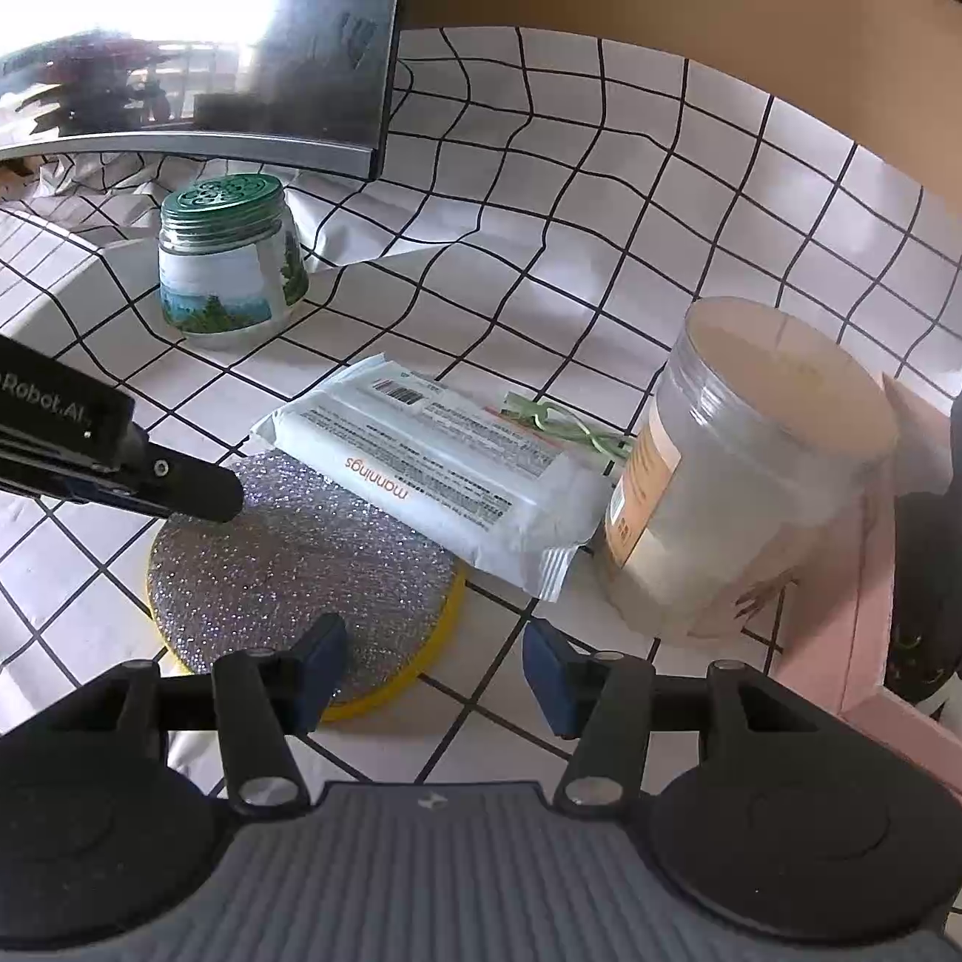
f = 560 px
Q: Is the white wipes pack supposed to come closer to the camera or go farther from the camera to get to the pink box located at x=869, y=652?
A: closer
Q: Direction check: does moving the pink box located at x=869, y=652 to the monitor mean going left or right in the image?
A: left
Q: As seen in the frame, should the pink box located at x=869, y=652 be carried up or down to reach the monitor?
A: up
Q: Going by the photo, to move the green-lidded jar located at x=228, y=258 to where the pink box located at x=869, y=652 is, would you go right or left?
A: right
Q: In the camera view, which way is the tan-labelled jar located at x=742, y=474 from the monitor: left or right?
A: right
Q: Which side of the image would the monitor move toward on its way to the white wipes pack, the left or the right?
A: right
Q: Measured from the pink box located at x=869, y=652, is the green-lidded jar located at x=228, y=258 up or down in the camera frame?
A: up
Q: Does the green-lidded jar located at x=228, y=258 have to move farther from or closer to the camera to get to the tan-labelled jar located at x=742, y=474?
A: closer
